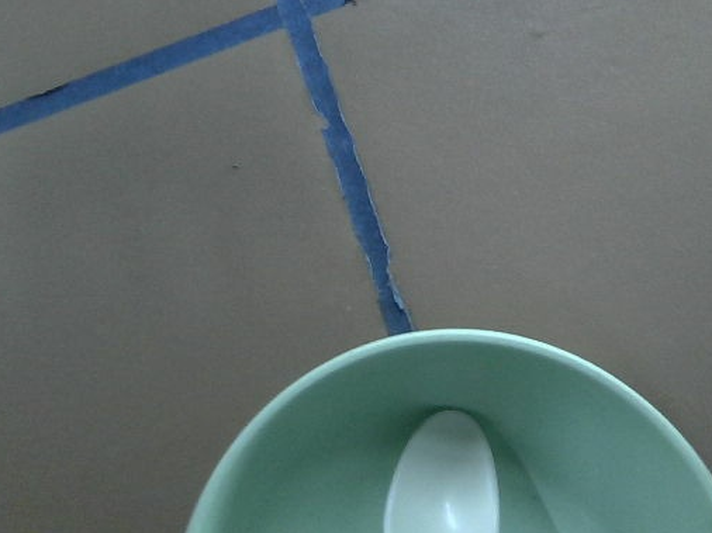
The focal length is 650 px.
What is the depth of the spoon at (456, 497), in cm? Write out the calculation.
Real size ~ 3.3 cm
Opposite edges: (387, 497), (497, 497)
Apparent size = 497 - 387 = 110 px
Depth = focal length * real size / apparent size = 650 * 3.3 / 110 = 19.5 cm
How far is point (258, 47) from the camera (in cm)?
23.7
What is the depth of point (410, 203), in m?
0.223
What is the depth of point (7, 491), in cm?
21.7
